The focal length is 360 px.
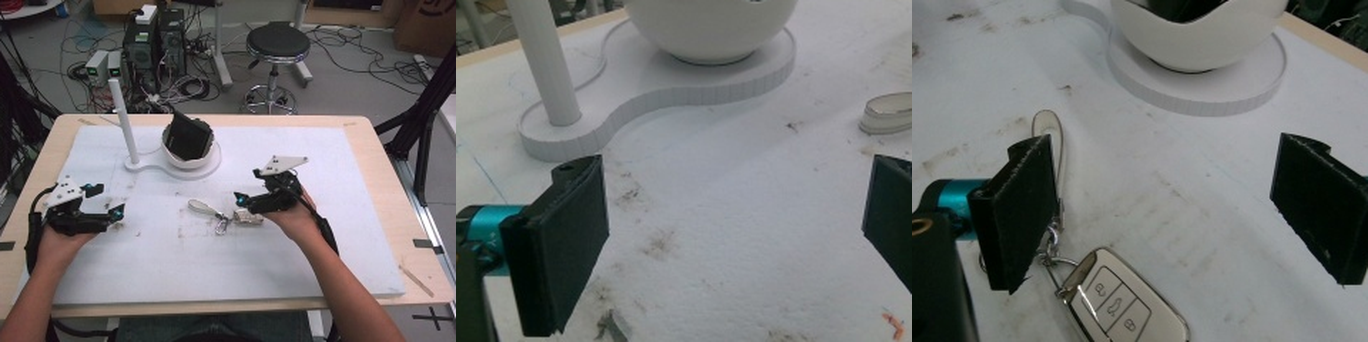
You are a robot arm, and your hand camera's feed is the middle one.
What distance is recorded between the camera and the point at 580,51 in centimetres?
32.2

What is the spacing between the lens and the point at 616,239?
180mm

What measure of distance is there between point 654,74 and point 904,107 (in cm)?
17.7

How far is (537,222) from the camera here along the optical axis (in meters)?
0.071

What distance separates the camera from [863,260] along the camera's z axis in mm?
164

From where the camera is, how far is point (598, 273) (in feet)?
0.547

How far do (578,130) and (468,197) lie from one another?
0.233ft

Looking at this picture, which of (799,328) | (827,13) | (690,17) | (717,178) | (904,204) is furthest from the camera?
(827,13)

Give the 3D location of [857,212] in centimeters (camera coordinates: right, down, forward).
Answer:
(9.2, 2.2, 18.5)

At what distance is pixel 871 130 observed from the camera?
0.231 meters

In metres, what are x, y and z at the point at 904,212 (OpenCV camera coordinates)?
(0.055, 0.010, 0.085)

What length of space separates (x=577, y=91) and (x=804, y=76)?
0.594ft

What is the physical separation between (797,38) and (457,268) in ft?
1.161

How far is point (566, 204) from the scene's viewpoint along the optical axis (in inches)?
3.20

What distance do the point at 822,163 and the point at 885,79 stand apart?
0.420ft

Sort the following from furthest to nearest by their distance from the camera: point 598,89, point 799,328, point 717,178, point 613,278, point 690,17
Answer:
point 598,89 > point 690,17 > point 717,178 > point 613,278 > point 799,328

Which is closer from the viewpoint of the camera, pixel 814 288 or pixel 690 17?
pixel 814 288

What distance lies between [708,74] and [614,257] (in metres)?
0.160

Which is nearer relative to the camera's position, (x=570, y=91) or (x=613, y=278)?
(x=613, y=278)

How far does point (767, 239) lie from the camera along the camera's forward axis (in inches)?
6.91

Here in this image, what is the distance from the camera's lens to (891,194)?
0.298ft

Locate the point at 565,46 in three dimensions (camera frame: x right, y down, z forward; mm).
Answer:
(-108, -114, 334)

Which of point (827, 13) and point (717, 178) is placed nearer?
point (717, 178)
